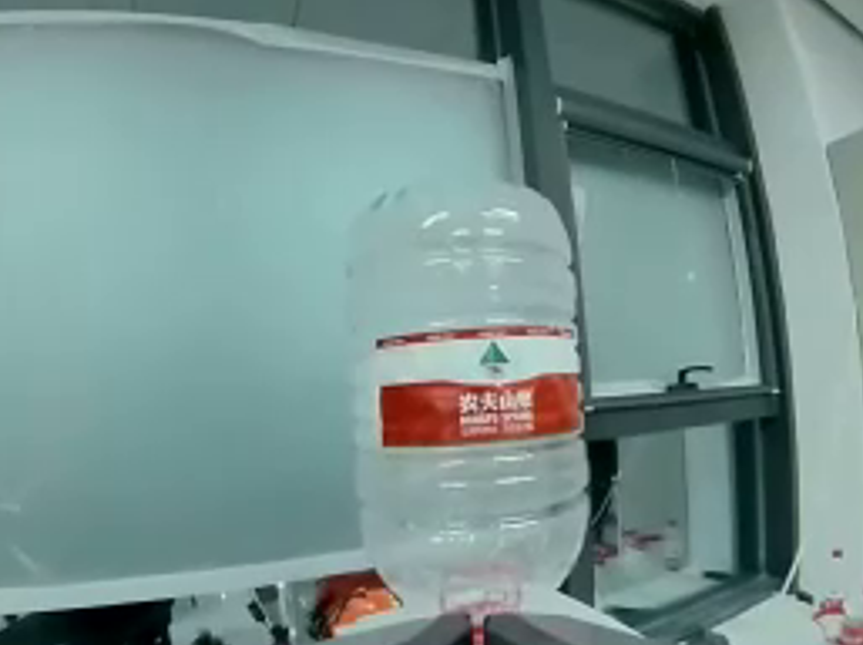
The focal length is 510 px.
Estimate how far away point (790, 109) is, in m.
1.402
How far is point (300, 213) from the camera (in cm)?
97.2
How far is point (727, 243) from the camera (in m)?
1.551
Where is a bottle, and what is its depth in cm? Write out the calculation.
Location: (475, 478)
Opposite edges: (361, 401), (579, 394)
Apparent size = √((579 − 361)² + (401 − 394)²) = 218 px
Actual size ≈ 19.7 cm
Distance = focal length × actual size / apparent size = 510 × 19.7 / 218 = 46.1 cm
